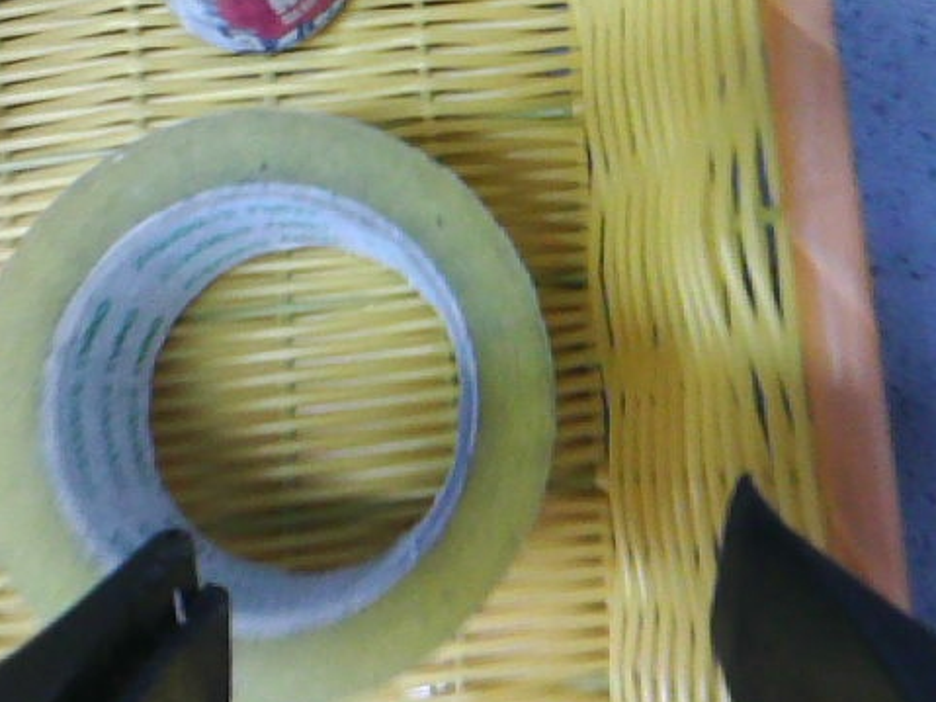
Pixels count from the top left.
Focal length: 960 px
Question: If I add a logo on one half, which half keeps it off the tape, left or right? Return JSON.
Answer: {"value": "right"}

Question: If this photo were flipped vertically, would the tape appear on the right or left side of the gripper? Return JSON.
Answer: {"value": "left"}

